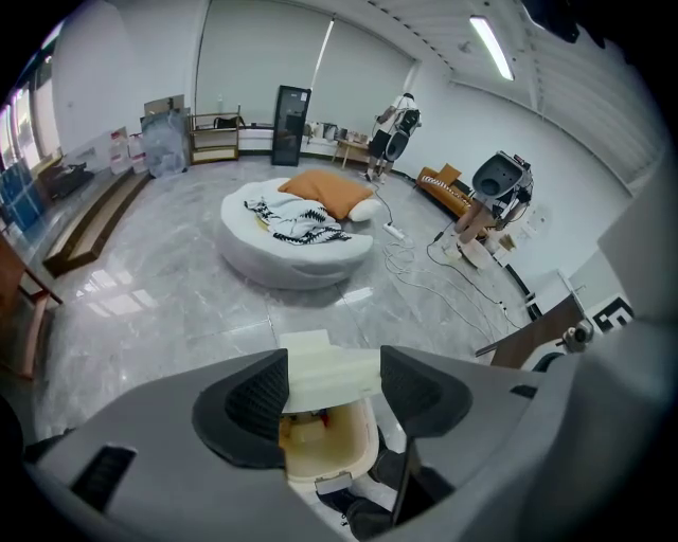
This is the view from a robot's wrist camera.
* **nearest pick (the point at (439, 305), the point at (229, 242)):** The point at (229, 242)
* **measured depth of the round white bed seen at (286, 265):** 64 centimeters
